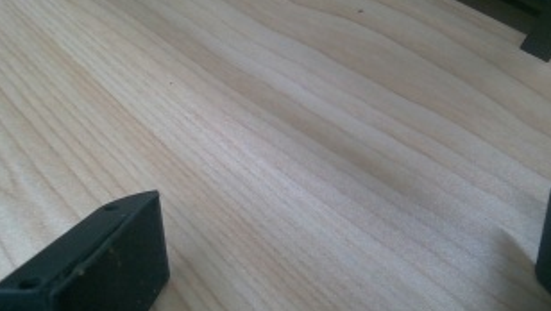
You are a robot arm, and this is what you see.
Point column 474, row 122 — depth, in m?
approximately 0.138 meters
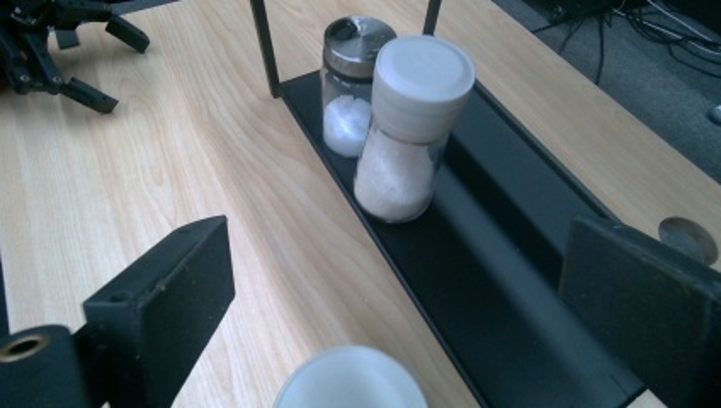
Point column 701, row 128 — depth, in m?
approximately 1.337 meters
